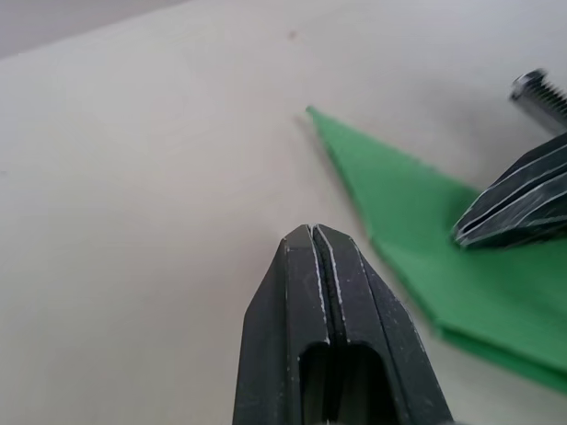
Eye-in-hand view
Point (331, 288) is at a depth of 67 millimeters.
The camera sees point (262, 327) at a depth of 63 millimeters.
Between point (329, 244) and point (337, 201), the one that lies farther from the camera is point (337, 201).
Relative to the camera, point (366, 267) sits at a depth of 72 millimeters.
Point (370, 338) is at a depth of 59 millimeters.
The distance from point (331, 288) to point (262, 327) is 14 millimeters.
